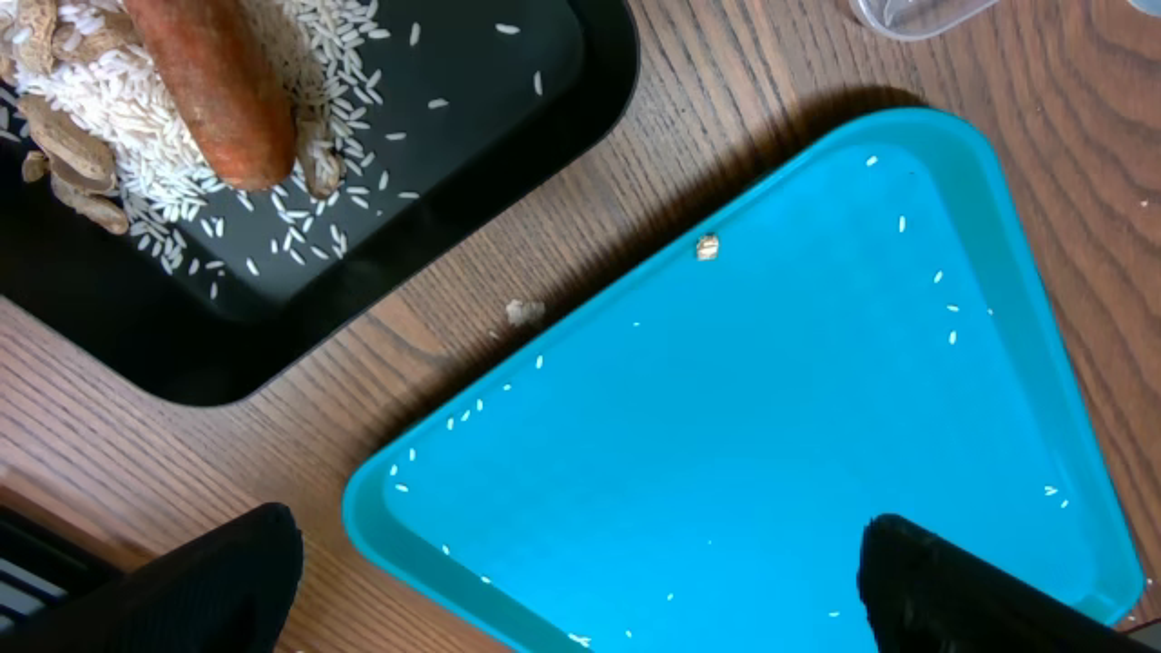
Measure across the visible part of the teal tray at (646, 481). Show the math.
True size ≈ 31.6 cm
Opposite edges: (400, 577), (1060, 344)
Apparent size = sqrt((1060 - 400)^2 + (577 - 344)^2) = 700 px
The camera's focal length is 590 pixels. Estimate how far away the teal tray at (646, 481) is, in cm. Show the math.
Depth = focal length * true size / apparent size = 590 * 31.6 / 700 = 26.6 cm
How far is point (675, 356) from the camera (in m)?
0.248
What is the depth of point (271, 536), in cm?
8.7
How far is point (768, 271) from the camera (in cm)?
23.2
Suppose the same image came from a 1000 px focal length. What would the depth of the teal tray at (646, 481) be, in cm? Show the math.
Depth = focal length * true size / apparent size = 1000 * 31.6 / 700 = 45.1 cm
